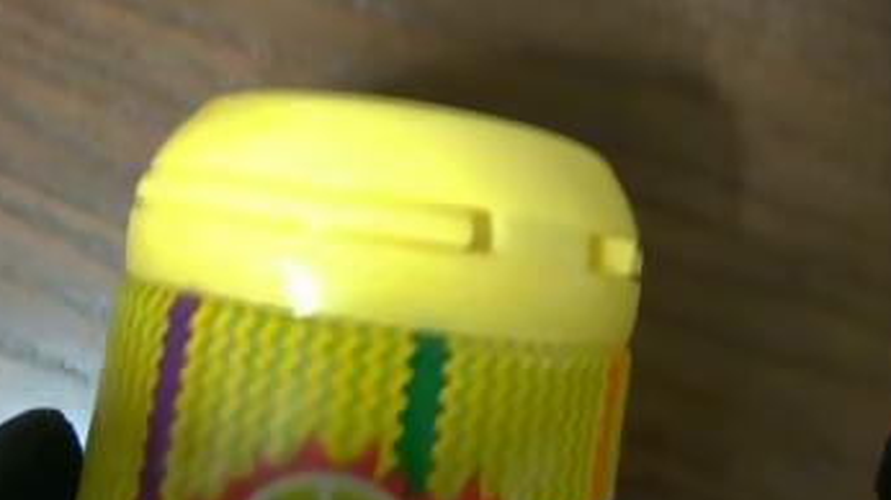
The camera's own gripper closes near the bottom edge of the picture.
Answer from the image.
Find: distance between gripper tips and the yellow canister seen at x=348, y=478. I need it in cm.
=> 3
